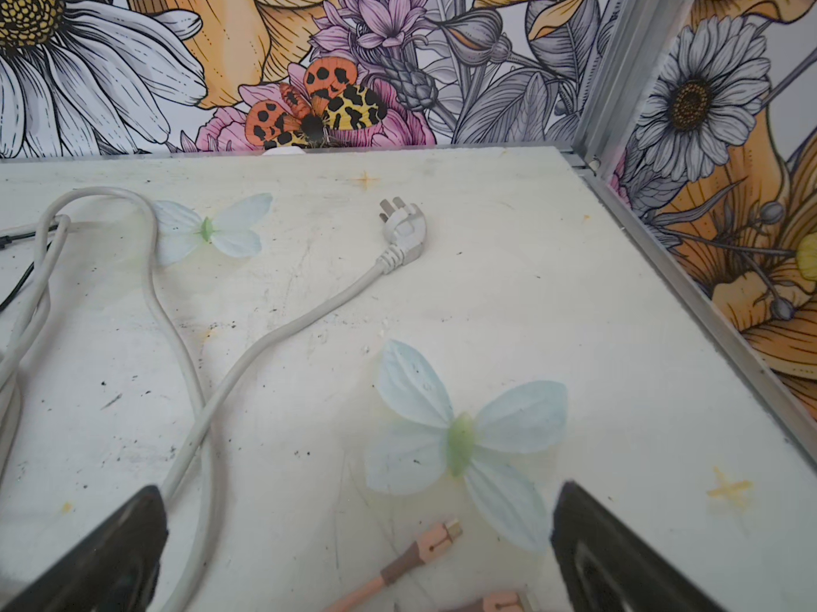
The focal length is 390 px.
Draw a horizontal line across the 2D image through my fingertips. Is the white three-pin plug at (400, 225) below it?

No.

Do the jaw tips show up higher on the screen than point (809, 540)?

Yes.

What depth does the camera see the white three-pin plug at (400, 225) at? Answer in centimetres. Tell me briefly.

Looks like 28.2 cm.

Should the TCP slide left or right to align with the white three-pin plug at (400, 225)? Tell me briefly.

Right, judging by the image.

